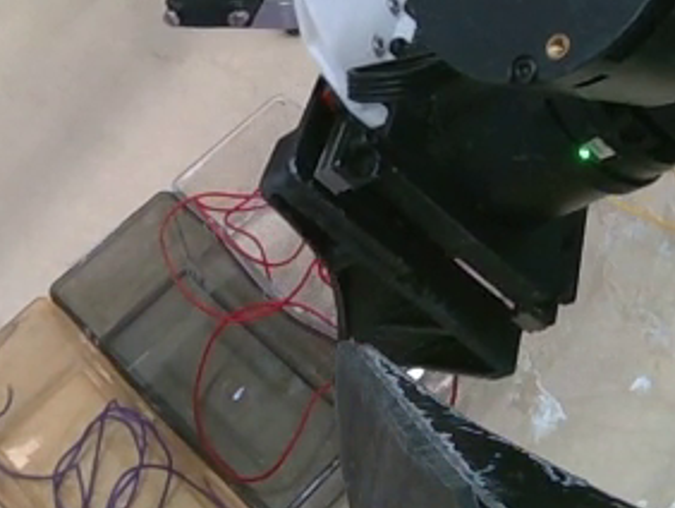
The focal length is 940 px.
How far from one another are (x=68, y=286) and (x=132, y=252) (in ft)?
0.12

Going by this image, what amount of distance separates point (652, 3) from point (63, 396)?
0.40 m

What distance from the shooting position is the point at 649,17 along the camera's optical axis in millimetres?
161

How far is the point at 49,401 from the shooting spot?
0.48m

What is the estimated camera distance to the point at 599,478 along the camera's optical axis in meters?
0.46

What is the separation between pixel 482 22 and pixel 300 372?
0.33 metres

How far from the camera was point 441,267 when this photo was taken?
0.29 meters

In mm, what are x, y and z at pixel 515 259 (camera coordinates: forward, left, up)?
(283, -51, -1)

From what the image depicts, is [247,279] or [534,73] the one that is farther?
[247,279]

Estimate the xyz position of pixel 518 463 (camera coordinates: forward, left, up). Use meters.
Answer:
(0.099, -0.018, -0.021)

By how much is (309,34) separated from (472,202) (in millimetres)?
68

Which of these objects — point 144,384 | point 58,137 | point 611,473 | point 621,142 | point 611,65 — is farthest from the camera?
point 58,137

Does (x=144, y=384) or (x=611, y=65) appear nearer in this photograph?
(x=611, y=65)

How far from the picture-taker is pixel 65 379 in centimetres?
48.8

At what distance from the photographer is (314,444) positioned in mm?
468

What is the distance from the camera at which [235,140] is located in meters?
0.56

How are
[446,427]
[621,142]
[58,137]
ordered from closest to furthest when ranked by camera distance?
1. [446,427]
2. [621,142]
3. [58,137]

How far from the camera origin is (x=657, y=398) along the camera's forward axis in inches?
18.59

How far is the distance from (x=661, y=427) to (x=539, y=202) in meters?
0.24

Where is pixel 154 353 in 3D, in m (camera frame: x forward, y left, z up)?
(0.495, 0.098, -0.053)

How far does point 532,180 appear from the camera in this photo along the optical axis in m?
0.26

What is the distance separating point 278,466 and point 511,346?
19.1 cm

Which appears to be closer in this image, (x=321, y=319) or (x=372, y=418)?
(x=372, y=418)
